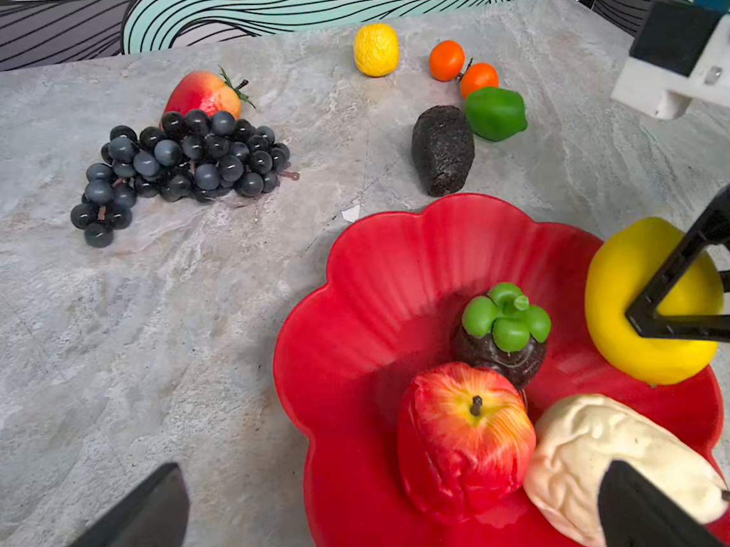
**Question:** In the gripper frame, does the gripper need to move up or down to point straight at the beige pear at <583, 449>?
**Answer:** down

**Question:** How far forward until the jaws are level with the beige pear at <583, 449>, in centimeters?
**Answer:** 7.8

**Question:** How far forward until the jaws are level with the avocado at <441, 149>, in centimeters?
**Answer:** 30.1

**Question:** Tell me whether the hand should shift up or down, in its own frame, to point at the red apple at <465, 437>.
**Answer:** down

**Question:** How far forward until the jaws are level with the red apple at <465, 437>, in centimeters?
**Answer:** 7.5

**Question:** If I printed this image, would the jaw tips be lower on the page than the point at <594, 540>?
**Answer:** no

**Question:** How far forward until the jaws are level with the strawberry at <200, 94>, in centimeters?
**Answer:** 32.8

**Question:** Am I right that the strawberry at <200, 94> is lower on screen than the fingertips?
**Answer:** no

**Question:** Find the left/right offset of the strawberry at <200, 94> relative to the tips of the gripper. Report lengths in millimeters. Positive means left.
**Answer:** 164

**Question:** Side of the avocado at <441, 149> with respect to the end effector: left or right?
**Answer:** right

